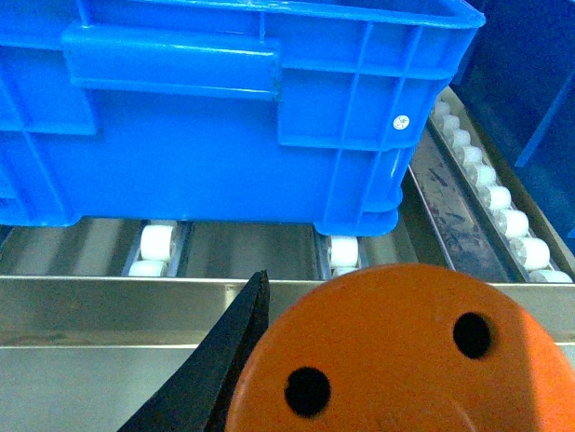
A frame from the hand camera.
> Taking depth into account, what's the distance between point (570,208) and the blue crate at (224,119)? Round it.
Straight line: 13 inches.
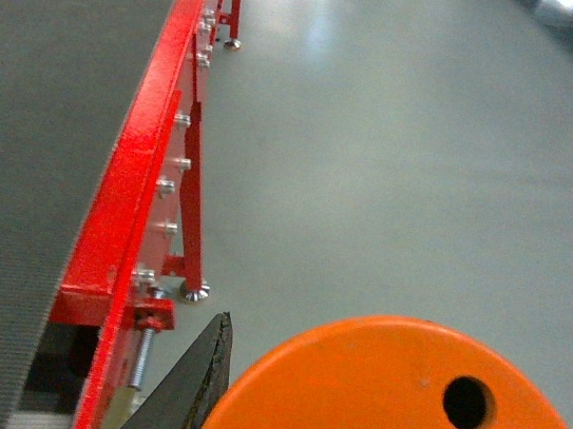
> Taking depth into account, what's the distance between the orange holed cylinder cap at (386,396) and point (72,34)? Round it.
Straight line: 20 inches.
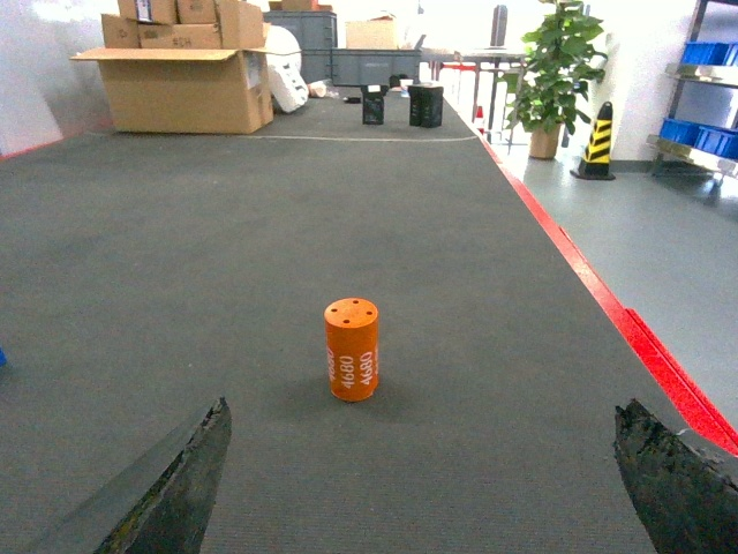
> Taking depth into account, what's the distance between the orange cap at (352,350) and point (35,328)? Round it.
Straight line: 15 inches.
